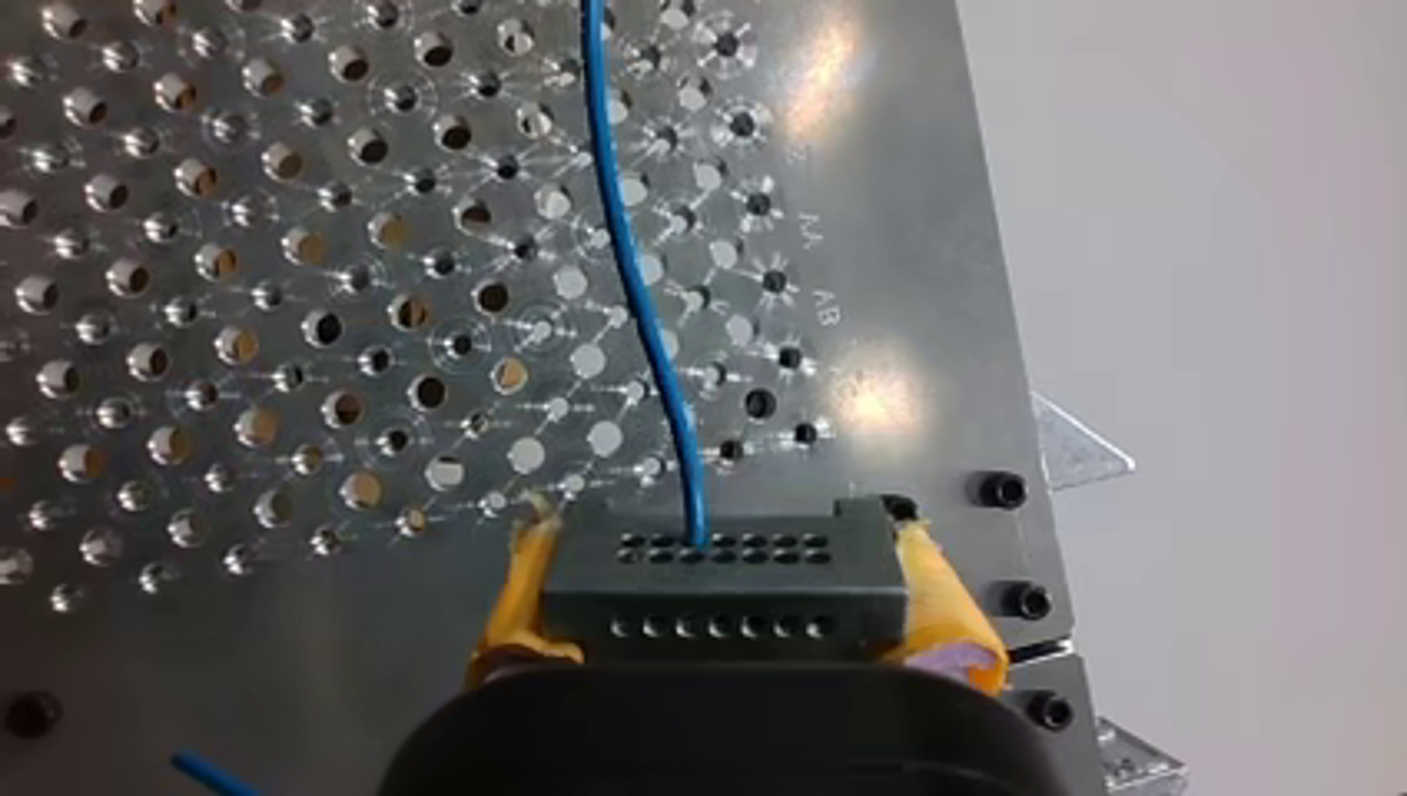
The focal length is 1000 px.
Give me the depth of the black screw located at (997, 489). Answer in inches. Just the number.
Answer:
10.3
